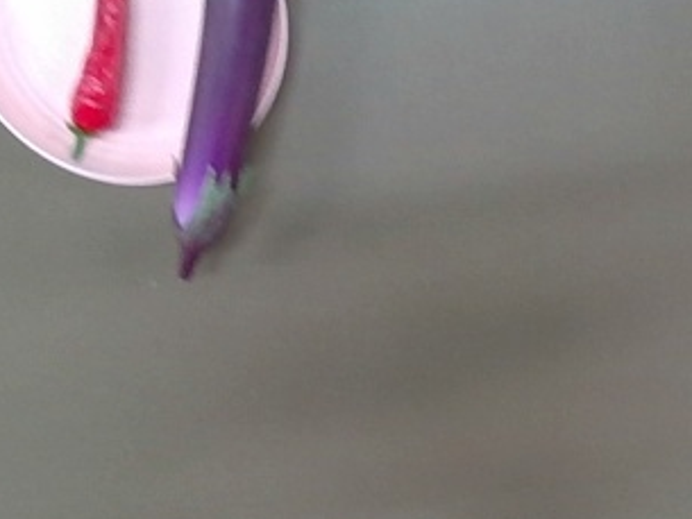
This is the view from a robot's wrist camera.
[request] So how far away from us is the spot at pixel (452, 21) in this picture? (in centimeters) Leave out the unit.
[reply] 56.3
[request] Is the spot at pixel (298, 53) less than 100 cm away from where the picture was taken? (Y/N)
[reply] Y.
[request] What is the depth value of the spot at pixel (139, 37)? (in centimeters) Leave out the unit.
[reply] 58.0
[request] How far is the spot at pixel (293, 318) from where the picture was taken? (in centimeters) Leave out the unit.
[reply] 62.5
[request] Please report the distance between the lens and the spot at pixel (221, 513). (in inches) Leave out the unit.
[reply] 26.4
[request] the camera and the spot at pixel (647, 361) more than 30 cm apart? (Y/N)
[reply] Y.
